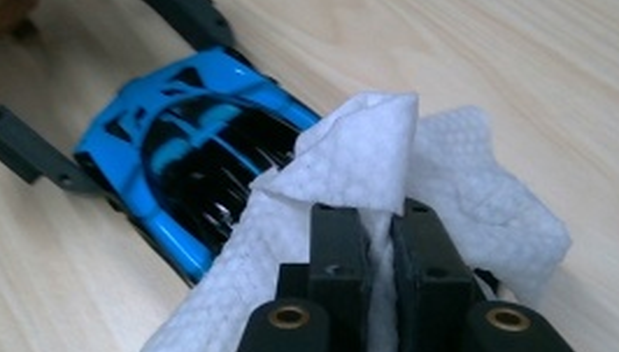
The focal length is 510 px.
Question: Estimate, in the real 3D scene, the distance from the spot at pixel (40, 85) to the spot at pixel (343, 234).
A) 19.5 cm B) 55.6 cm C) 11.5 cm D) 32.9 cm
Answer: A

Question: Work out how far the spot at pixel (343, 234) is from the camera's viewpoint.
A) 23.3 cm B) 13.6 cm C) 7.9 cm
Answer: C

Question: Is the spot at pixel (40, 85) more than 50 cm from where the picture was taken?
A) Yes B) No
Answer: B

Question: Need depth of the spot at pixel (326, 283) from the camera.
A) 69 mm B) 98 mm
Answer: A

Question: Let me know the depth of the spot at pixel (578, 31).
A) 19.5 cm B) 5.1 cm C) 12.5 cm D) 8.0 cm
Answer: A

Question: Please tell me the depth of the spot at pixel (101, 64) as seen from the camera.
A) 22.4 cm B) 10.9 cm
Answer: A

